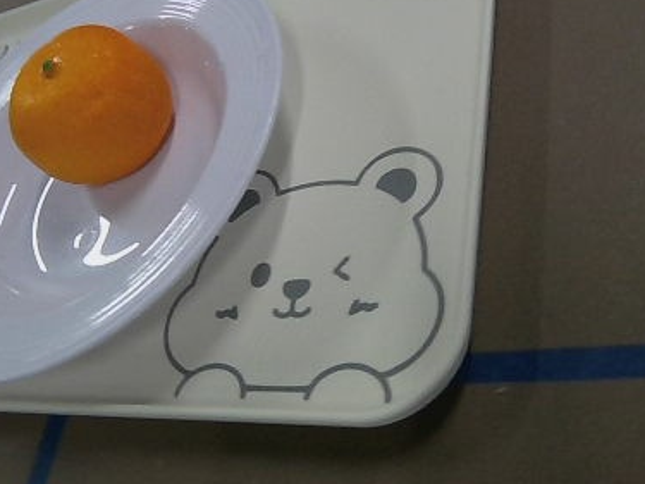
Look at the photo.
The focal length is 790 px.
Is the spot at (85, 357) out past 20 inches from the camera?
No.

I'd like to know the distance between the spot at (85, 357) and the spot at (6, 217). Report lengths in inches.
4.7 inches.

Which is farther away in this picture, the spot at (556, 49) or the spot at (6, 217)?
The spot at (6, 217).

